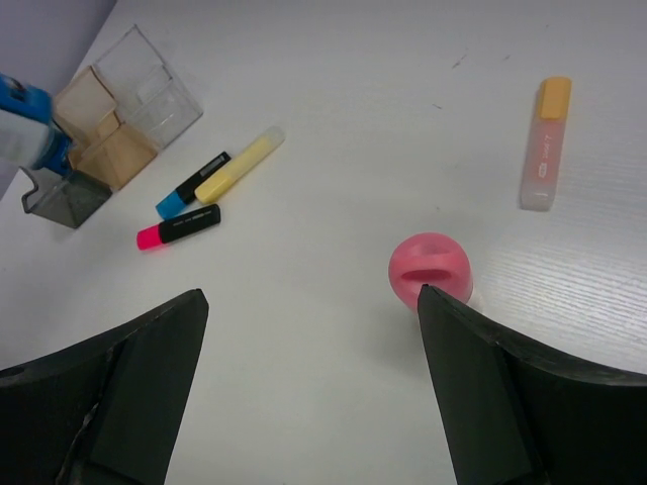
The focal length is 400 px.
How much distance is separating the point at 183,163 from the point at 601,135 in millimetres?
434

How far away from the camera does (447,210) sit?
1.118 ft

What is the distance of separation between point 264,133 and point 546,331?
332 millimetres

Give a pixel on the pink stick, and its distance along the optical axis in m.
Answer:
(430, 268), 0.198 m

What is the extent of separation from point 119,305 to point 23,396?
0.436 meters

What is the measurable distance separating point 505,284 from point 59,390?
0.976 feet

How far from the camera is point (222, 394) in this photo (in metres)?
0.362

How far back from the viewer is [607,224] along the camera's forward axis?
0.290 m

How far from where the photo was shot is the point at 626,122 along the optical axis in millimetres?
310

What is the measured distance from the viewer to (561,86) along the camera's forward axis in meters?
0.325

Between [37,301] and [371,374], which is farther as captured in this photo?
[37,301]

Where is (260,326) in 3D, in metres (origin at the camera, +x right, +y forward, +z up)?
(-0.061, 0.371, -0.076)

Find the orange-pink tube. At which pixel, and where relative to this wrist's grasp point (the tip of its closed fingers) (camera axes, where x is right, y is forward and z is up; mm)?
(544, 141), offset (180, 168, 102)

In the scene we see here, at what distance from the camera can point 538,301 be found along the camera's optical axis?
0.290 m

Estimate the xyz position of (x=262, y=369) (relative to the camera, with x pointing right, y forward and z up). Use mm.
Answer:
(-56, 356, -111)

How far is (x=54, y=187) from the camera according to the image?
467 mm

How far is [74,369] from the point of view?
0.075 meters

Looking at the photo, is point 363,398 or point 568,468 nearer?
point 568,468

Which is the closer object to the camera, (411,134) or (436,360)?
(436,360)
